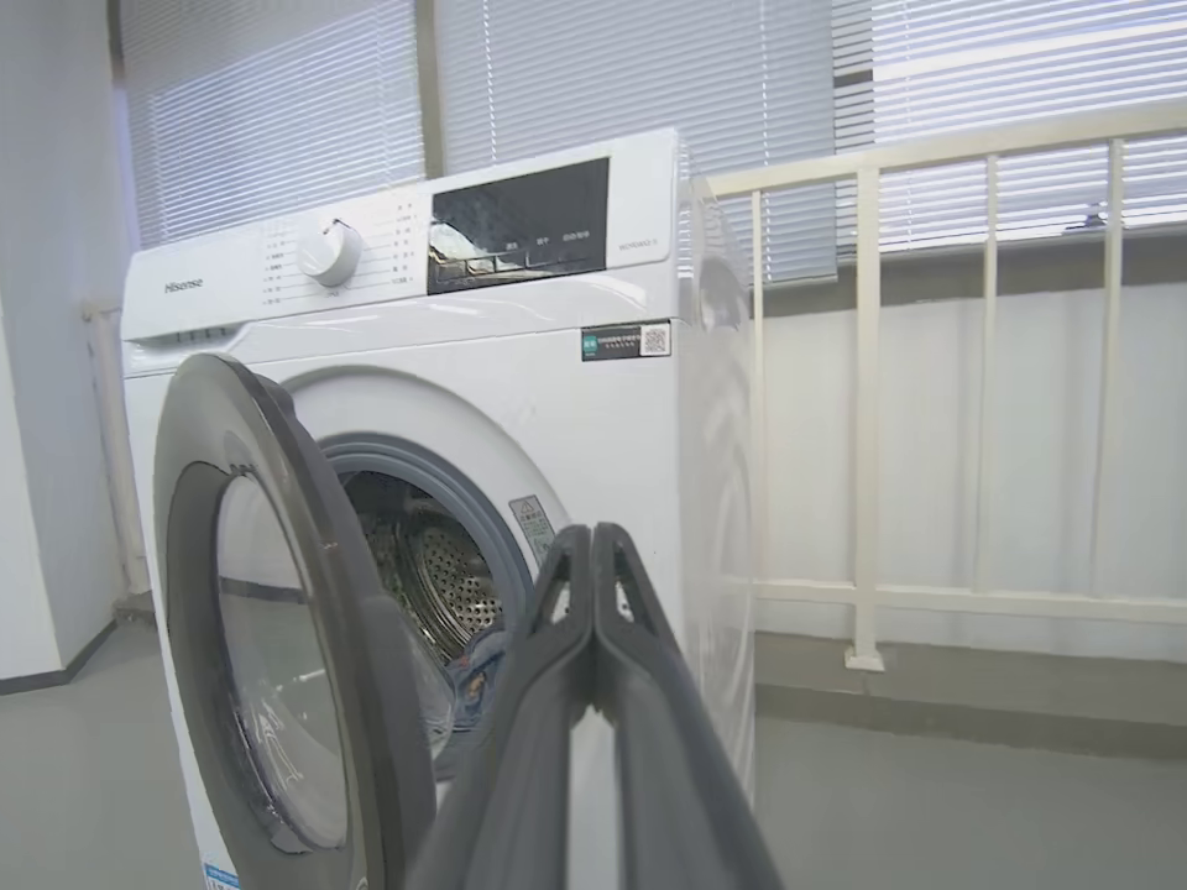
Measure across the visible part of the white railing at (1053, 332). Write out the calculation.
Real size ≈ 85.5 cm
Edge pixels: (1037, 121), (1075, 617)
Size in pixels = √((1075 - 1037)² + (617 - 121)²) = 497 px
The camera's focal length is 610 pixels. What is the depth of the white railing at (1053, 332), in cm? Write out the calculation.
Distance = focal length × real size / size in pixels = 610 × 85.5 / 497 = 104.9 cm
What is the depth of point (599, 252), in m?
0.426
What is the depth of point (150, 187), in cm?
160.6
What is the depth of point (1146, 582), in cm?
104.2
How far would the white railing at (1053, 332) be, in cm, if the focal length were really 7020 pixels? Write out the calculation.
Distance = focal length × real size / size in pixels = 7020 × 85.5 / 497 = 1207.7 cm
